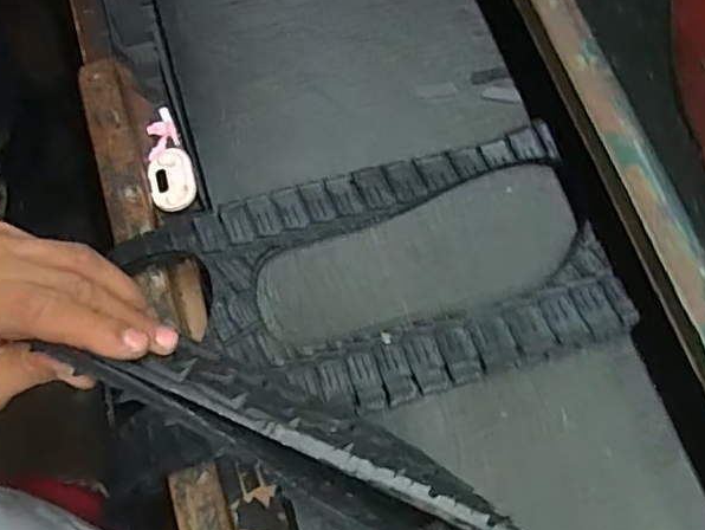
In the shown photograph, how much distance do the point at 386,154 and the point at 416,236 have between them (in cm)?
7.5

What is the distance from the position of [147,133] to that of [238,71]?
10.7cm

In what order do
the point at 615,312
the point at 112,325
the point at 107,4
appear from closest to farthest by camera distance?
the point at 112,325, the point at 615,312, the point at 107,4

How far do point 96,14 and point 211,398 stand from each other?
0.55m

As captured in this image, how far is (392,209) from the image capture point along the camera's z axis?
544 mm

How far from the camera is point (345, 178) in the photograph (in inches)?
21.44

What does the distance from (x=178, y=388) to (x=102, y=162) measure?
0.37 m

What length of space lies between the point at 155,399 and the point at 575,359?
347 millimetres

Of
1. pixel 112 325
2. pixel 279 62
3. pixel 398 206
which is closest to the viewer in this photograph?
pixel 112 325

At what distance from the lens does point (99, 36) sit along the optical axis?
2.197 feet

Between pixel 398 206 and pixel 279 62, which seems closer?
pixel 398 206

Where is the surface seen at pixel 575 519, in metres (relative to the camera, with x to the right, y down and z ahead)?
(0.165, 0.189, 0.483)

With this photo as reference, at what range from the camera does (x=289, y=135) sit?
1.877ft

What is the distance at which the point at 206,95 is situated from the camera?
60.0 cm

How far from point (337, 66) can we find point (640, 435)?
15.79 inches

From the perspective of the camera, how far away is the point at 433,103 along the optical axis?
1.913 feet

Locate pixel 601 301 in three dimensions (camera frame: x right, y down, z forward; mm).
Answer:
(192, 28, 502)

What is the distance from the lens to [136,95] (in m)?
0.63

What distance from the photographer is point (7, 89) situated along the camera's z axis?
1.51 m

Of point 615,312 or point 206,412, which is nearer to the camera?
point 206,412

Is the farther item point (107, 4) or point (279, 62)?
point (107, 4)

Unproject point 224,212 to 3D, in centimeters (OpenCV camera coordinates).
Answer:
(-10.3, -4.2, 53.1)

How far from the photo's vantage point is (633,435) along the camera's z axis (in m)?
0.50
